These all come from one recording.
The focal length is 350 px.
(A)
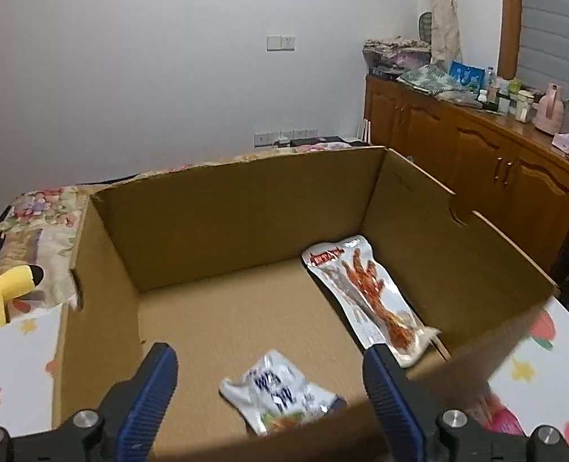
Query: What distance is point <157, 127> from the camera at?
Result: It's about 182.6 cm away.
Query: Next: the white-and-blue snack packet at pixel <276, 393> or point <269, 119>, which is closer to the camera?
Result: The white-and-blue snack packet at pixel <276, 393> is closer to the camera.
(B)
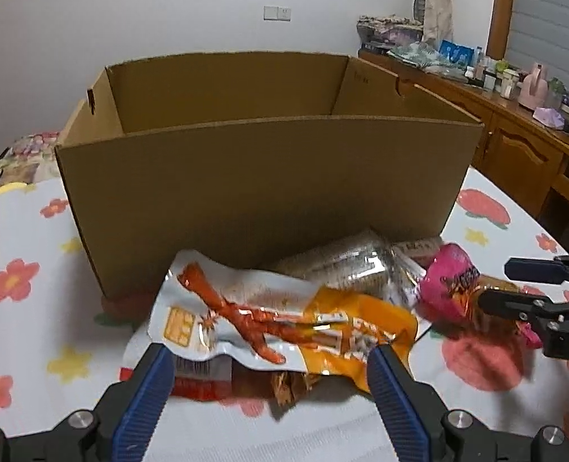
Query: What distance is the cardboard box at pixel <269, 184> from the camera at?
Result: The camera is 20.8 cm from the cardboard box at pixel <269, 184>.
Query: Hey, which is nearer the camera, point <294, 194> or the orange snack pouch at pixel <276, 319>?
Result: The orange snack pouch at pixel <276, 319>.
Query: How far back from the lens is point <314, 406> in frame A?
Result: I'd estimate 22.9 cm.
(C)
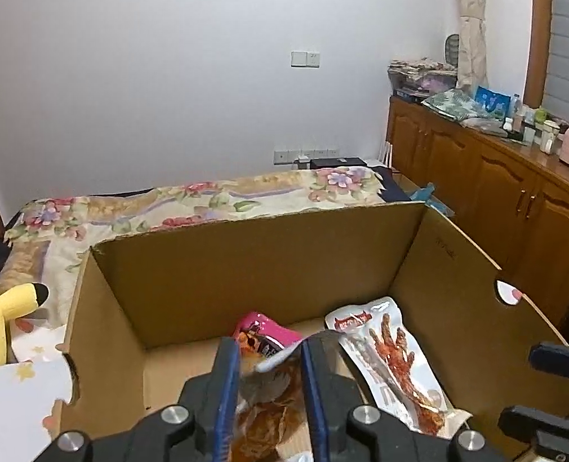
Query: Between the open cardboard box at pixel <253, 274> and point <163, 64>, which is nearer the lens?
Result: The open cardboard box at pixel <253, 274> is closer to the camera.
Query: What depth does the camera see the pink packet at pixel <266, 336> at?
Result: Depth: 29.0 cm.
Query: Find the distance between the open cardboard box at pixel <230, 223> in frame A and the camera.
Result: 33.6 cm from the camera.
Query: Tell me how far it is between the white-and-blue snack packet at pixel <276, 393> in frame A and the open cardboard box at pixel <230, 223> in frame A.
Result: Estimated: 16.8 cm.
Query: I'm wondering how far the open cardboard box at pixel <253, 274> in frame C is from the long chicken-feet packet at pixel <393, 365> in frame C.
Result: Roughly 14.8 cm in a straight line.
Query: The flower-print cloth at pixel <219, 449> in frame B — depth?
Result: Estimated at 15.3 cm.
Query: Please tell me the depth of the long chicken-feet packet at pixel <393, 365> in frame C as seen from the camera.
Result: Somewhere near 27.6 cm.
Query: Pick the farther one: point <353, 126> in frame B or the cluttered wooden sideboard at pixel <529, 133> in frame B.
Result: Looks like the cluttered wooden sideboard at pixel <529, 133> in frame B.
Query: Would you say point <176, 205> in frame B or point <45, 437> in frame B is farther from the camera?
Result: My answer is point <176, 205> in frame B.
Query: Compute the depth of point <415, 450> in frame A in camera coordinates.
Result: I'd say 6.0 cm.
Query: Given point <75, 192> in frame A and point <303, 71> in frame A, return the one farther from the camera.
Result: Point <303, 71> in frame A lies farther out.
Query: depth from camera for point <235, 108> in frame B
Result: About 40.0 cm.
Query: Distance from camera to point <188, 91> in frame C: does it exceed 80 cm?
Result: Yes.
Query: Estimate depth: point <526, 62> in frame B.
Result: 135.6 cm or so.
